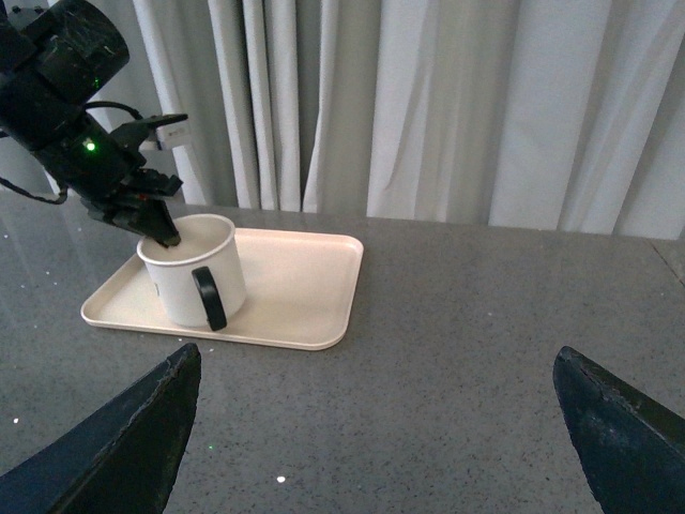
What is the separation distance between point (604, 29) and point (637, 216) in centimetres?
27.3

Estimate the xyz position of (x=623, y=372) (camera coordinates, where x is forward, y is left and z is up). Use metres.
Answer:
(0.409, -0.271, -0.106)

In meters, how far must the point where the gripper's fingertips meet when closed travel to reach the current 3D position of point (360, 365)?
0.329

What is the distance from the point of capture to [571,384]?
0.093m

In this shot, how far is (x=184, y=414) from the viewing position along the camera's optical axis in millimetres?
90

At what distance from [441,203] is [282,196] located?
0.837 ft

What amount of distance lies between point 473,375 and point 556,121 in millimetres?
350

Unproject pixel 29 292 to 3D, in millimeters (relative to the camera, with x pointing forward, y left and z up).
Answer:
(527, 391, -38)

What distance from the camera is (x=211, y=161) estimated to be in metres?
0.714

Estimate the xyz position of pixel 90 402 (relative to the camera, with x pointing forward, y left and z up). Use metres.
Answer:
(0.385, 0.230, -0.127)

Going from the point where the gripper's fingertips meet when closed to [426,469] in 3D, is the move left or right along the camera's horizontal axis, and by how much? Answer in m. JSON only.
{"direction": "right", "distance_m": 0.057}

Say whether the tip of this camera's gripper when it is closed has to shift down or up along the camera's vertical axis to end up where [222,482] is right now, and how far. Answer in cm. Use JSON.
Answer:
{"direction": "down", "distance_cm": 14.4}

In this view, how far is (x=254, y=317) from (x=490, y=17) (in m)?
0.455

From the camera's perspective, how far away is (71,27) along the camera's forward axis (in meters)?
0.299

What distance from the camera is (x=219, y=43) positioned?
1.875 feet

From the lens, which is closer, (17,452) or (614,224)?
(17,452)

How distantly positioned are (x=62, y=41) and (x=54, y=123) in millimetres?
58

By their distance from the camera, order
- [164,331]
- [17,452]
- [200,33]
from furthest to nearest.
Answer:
[200,33], [164,331], [17,452]

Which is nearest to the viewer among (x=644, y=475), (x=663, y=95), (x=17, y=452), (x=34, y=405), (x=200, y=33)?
(x=644, y=475)

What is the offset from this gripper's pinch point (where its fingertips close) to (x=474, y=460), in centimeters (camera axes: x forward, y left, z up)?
(23.2, -9.5, -13.3)

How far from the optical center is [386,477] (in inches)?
12.70

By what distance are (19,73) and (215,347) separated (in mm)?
281

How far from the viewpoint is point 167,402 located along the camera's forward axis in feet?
0.268

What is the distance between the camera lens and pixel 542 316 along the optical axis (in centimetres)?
48.0

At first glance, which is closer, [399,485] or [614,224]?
[399,485]

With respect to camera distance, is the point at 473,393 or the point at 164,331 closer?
the point at 473,393

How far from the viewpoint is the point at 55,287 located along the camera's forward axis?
538mm
